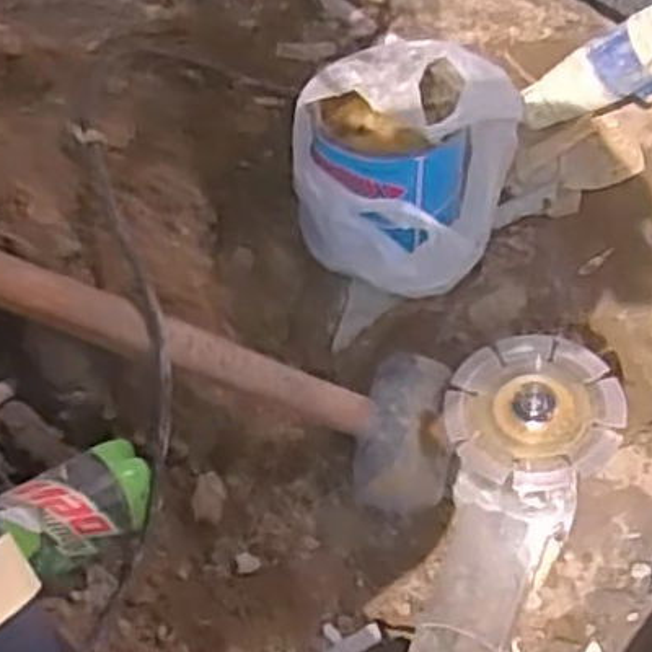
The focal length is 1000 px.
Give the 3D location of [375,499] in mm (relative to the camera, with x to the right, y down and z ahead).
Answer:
(34, 117, 668)

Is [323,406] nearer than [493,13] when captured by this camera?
Yes

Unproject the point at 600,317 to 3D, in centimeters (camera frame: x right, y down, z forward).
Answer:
(21.0, -0.7, 75.2)

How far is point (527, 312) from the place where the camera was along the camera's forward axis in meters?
0.764

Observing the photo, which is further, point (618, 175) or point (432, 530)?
point (618, 175)

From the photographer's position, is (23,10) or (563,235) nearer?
(563,235)

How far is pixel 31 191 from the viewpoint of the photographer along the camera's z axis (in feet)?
2.018

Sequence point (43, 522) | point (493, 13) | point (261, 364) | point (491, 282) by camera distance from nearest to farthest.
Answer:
point (43, 522)
point (261, 364)
point (491, 282)
point (493, 13)

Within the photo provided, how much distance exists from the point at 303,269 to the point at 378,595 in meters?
0.239

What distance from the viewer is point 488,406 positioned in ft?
1.994

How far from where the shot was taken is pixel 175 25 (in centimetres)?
92.2

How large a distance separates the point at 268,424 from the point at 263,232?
0.501 feet

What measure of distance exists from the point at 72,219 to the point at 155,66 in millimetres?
203

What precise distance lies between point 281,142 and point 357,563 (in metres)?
0.345

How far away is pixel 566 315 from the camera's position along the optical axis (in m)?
0.756

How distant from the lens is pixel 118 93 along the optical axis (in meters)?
0.699

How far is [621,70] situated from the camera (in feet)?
2.483

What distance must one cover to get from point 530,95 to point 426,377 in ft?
0.946

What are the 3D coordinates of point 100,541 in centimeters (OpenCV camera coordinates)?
(-13.3, 12.9, 60.3)

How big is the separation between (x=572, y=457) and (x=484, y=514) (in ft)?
0.206

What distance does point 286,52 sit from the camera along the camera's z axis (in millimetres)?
905

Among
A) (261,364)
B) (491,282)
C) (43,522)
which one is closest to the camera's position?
(43,522)

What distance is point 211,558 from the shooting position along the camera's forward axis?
65.3 centimetres
